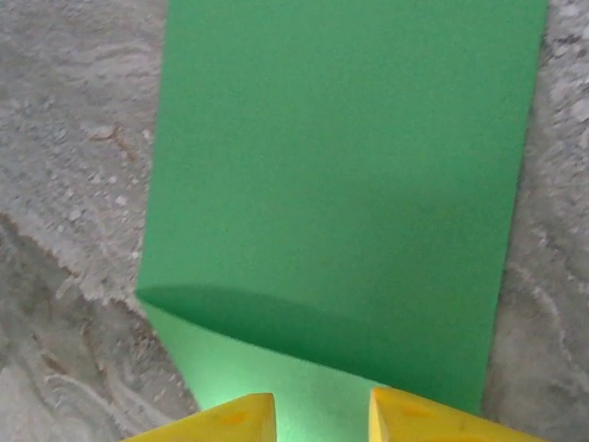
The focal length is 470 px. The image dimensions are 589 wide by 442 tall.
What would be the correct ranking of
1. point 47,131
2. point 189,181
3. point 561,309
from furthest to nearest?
point 47,131 > point 189,181 > point 561,309

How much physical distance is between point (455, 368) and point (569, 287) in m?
0.029

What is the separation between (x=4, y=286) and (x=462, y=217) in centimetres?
17.1

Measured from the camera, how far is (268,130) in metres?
0.121

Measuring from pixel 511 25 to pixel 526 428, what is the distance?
8.3 cm

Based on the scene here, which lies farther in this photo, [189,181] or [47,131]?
[47,131]

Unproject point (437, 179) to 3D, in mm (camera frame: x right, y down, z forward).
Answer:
(31, -9, 100)

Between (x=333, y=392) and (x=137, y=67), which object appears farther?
(x=137, y=67)

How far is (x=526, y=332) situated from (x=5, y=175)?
0.181 meters

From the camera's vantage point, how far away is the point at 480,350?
0.318 feet

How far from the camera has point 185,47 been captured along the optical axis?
133 millimetres

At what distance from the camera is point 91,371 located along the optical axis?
0.159 metres

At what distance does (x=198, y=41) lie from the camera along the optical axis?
13.1 cm

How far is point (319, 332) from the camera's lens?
115 millimetres

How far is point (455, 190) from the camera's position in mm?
99

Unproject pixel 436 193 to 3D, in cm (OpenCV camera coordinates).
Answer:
(3.1, -0.6, 10.1)

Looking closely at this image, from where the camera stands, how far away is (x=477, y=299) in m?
0.097
